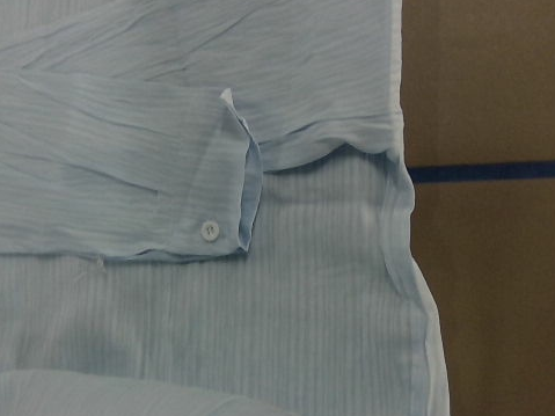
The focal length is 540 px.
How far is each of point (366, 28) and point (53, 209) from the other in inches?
9.16

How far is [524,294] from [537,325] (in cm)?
1.7

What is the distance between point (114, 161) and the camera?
350 mm

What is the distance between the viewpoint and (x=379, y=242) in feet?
1.02

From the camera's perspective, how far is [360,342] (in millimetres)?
311

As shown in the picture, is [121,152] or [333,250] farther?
[121,152]

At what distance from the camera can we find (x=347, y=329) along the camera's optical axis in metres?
0.31

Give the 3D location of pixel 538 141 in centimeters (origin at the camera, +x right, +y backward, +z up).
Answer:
(14.6, -30.6, 3.7)

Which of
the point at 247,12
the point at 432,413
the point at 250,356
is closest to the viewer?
the point at 432,413

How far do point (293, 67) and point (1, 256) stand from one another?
0.23 m

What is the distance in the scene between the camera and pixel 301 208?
32.6cm

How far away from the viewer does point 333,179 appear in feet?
1.06

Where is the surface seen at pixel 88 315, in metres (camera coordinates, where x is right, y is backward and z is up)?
(-0.123, -0.345, -0.070)

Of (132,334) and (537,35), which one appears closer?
(537,35)

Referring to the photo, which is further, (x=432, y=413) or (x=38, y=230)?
(x=38, y=230)

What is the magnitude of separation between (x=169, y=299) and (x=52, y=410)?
0.367 ft

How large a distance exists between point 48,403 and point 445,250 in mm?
221

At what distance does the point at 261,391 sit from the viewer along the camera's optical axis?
1.050 ft

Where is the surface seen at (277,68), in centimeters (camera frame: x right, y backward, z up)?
(0.0, -33.8, 8.8)

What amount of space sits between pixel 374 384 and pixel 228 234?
122mm

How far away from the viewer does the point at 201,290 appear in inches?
13.12

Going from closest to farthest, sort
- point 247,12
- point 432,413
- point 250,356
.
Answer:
point 432,413 < point 250,356 < point 247,12

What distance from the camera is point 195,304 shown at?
1.090ft
